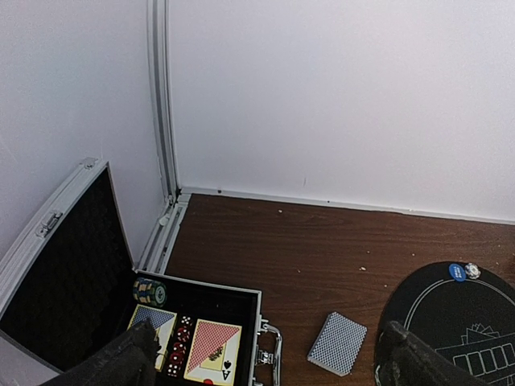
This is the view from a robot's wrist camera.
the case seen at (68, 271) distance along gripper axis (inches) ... 4
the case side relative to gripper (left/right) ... left
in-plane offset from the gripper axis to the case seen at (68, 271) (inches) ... left 8, down 3
